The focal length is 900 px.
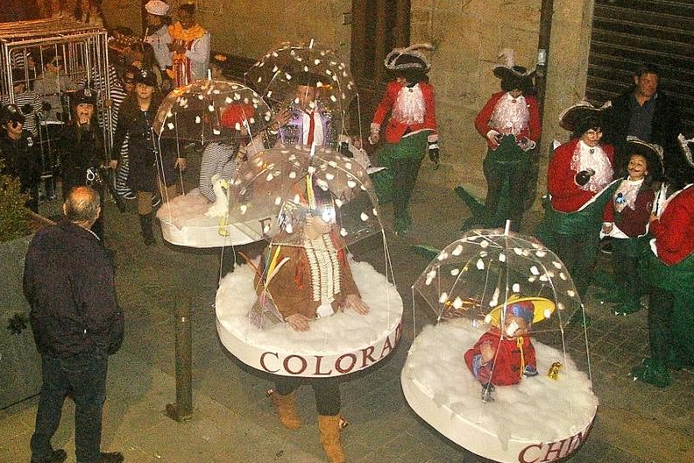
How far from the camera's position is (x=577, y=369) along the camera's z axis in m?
6.36

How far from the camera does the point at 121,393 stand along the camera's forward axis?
7.16 meters

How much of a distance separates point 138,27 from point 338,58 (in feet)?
18.2

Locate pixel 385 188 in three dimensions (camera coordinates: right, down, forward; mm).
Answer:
(436, -493, 10446)

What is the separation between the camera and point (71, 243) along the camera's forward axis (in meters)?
5.57

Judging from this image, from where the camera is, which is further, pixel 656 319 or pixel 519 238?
pixel 656 319

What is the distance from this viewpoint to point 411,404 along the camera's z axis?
6.15 meters

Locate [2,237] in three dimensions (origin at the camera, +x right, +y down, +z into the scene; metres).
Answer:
(-2.40, 0.04, 6.16)

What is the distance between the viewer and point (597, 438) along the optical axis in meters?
6.82

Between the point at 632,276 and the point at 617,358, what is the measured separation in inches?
42.1

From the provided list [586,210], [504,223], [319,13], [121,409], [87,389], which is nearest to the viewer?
[87,389]

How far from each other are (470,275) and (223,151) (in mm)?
3055

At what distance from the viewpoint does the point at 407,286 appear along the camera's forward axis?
9169 millimetres

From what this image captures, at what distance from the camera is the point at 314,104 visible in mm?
9126

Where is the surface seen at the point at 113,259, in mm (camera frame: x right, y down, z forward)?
(-2540, 300, 9712)

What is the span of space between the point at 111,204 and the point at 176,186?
1.87 meters

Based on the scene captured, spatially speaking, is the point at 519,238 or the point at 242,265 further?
the point at 242,265

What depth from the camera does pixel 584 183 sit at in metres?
8.26

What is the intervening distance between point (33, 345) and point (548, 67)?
6907 mm

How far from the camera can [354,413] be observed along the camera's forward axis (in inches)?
276

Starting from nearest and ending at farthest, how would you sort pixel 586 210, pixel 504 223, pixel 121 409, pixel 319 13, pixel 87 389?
pixel 87 389 < pixel 121 409 < pixel 586 210 < pixel 504 223 < pixel 319 13

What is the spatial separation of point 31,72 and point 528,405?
929cm
